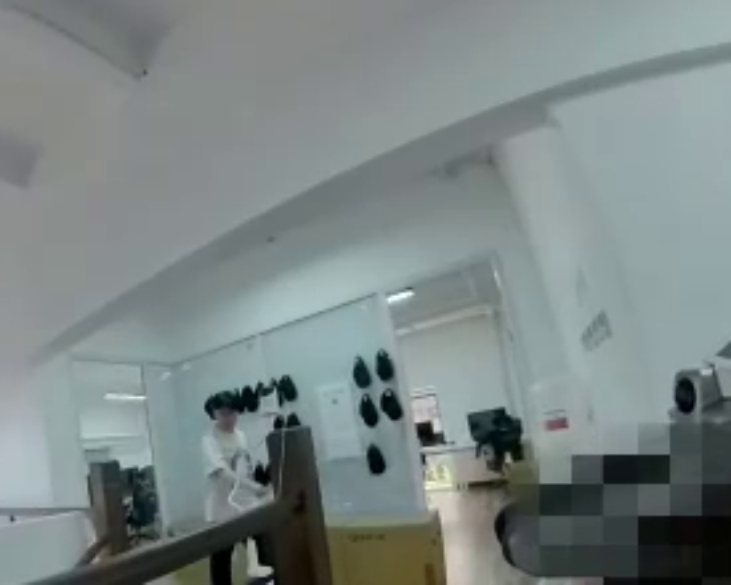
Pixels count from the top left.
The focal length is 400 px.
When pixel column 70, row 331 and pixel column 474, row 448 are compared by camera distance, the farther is pixel column 474, row 448.
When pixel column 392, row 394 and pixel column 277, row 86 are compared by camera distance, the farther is pixel column 392, row 394.
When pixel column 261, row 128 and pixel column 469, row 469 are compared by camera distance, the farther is pixel column 469, row 469.
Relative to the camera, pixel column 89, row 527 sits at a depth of 1.64 metres.
